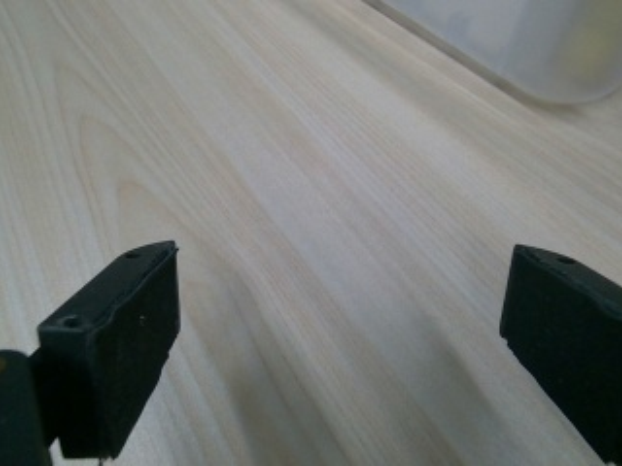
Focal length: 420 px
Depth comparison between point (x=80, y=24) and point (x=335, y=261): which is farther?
point (x=80, y=24)

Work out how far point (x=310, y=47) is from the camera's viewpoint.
18.8cm

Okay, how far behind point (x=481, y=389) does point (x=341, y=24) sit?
8.2cm

